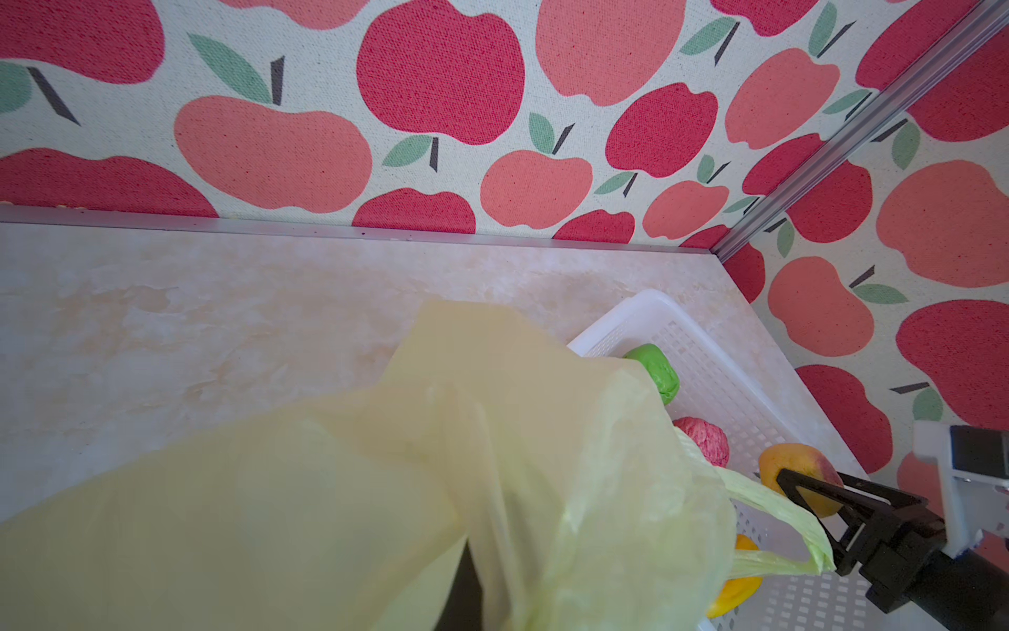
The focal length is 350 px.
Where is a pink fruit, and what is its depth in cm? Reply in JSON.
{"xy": [278, 159], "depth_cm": 40.0}
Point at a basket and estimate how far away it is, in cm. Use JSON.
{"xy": [796, 603], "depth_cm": 36.9}
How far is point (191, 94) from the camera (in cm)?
33.2
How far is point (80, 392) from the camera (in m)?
0.286
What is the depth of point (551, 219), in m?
0.601
